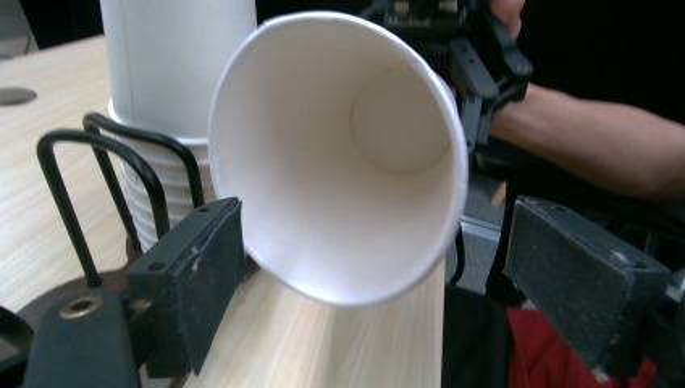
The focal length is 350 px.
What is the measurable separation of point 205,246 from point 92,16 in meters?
1.28

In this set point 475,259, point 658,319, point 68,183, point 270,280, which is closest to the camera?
point 658,319

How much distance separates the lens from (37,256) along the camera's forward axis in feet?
0.84

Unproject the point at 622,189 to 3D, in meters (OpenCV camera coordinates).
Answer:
(0.289, -0.004, 0.359)

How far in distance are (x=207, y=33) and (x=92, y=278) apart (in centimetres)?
17.6

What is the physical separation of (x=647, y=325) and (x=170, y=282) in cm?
8.1

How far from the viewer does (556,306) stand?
0.07m

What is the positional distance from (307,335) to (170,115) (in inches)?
6.62

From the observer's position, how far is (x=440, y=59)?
20.2cm

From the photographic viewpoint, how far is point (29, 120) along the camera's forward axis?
0.38 m

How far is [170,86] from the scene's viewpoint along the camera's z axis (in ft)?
0.55

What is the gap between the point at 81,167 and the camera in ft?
1.10

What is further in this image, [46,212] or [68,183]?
[68,183]

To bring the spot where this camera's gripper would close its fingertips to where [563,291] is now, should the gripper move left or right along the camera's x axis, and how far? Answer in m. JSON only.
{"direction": "right", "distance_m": 0.034}

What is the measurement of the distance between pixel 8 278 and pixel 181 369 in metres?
0.26

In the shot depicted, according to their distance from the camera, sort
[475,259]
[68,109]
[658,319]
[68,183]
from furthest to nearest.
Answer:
[475,259]
[68,109]
[68,183]
[658,319]

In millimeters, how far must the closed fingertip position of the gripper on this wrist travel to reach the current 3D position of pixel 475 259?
1374

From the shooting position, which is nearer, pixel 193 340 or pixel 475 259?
pixel 193 340

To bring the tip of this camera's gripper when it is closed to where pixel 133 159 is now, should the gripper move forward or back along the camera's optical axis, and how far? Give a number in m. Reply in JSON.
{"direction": "forward", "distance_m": 0.045}

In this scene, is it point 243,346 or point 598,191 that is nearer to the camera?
point 243,346

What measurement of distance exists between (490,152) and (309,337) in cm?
30.0

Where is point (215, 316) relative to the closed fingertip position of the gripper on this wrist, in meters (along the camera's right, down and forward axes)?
(-0.039, 0.021, -0.032)

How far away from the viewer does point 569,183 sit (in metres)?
0.39

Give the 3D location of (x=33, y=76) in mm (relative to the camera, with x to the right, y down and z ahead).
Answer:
(-395, -150, 444)

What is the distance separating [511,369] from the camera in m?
0.31

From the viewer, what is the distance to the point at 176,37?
159 mm

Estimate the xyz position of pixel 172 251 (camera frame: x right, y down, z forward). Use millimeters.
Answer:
(-34, 11, 70)
